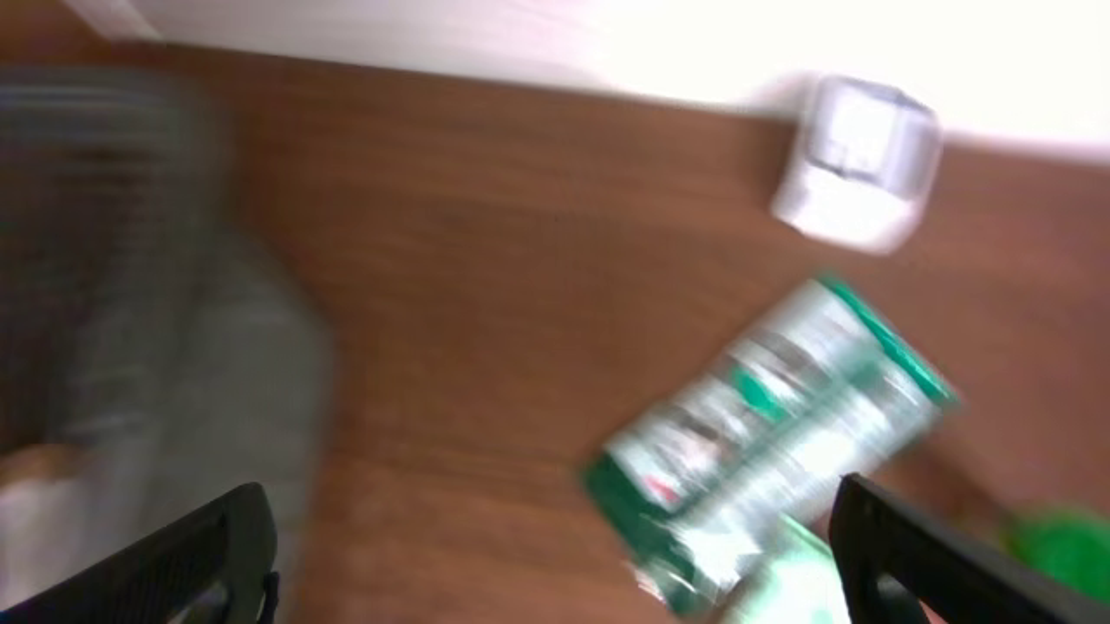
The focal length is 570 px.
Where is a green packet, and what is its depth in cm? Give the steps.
Position in the image: (819, 396)
Endpoints: (629, 549), (892, 331)
Apparent span = √((892 - 629)² + (549 - 331)²) = 342 px
True span ≈ 29.3 cm
Depth = focal length · true span / apparent span = 570 · 29.3 / 342 = 48.8 cm
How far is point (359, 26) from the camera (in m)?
0.574
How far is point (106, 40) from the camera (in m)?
0.626
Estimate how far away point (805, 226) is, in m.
0.522
